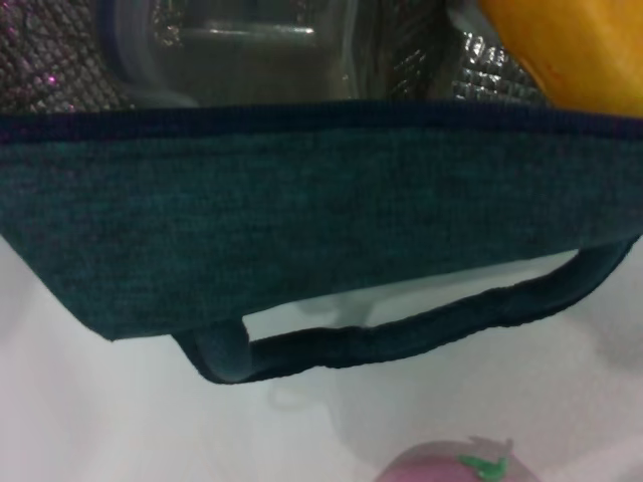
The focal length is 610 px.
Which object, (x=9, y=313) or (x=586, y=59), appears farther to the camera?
(x=9, y=313)

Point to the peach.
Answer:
[452, 468]

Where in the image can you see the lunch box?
(242,51)

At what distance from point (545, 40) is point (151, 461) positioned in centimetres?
19.6

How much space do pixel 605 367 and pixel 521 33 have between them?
0.421 feet

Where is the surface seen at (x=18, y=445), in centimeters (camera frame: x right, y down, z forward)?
(-12.1, 7.9, 24.0)

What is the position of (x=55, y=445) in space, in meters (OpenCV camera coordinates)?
(-0.106, 0.079, 0.238)

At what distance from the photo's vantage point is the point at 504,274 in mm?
233

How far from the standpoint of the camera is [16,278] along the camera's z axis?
0.26 meters

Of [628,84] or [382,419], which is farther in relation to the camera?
[382,419]

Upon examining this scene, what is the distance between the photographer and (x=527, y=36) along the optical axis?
0.15 meters

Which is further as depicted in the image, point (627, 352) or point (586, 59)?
point (627, 352)

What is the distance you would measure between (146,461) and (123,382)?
0.03 metres

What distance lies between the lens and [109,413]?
239mm

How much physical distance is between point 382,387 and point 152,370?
9.1 centimetres

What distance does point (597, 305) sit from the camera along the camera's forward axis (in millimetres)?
225

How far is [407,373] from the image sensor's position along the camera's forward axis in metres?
0.23

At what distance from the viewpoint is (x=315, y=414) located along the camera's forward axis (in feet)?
0.75

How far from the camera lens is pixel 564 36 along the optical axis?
14.2 centimetres

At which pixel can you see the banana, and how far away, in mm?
(573, 45), 141 mm
